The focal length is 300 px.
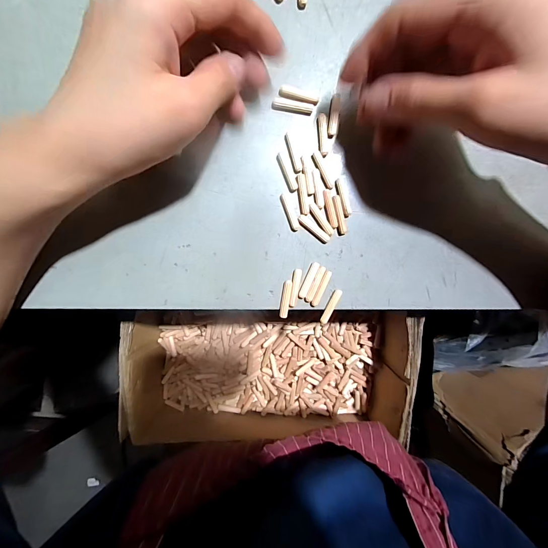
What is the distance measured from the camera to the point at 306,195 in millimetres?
226

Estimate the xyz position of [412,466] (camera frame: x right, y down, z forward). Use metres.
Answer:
(0.111, 0.154, 0.238)

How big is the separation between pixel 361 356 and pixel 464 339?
1.315 ft

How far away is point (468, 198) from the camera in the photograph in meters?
0.241

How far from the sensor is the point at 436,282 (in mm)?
245

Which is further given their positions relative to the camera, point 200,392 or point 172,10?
point 200,392

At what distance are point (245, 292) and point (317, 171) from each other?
10.8 cm

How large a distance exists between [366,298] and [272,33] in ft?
0.632

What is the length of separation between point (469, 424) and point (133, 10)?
2.352 ft

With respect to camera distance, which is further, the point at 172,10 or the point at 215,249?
the point at 215,249

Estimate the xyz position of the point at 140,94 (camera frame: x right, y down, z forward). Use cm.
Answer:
(-6.3, -8.4, 13.9)

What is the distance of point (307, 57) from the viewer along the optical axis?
0.721ft

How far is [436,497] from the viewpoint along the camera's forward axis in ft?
0.686

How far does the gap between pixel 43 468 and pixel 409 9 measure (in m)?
1.565

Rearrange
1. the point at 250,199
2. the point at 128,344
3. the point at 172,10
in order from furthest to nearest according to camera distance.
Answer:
the point at 128,344 → the point at 250,199 → the point at 172,10

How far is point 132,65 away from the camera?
0.134m

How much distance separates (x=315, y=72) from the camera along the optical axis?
0.722 feet

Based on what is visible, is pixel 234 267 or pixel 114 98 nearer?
pixel 114 98

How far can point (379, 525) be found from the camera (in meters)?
0.205

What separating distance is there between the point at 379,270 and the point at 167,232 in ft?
0.552

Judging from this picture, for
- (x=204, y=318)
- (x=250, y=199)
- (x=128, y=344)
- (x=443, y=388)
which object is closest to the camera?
(x=250, y=199)

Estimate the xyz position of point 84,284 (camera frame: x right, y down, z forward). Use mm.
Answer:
(-141, 8, 222)

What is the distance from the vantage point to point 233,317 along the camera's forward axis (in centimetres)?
35.0
